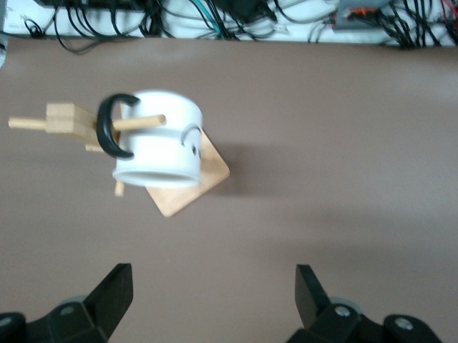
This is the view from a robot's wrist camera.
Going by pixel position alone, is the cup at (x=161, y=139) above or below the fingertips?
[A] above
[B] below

A

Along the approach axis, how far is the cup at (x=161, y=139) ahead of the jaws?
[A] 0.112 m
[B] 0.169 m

A

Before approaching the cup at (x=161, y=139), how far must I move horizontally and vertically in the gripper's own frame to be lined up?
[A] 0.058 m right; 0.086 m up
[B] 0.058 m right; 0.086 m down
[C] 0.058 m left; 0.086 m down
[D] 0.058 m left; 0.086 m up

D

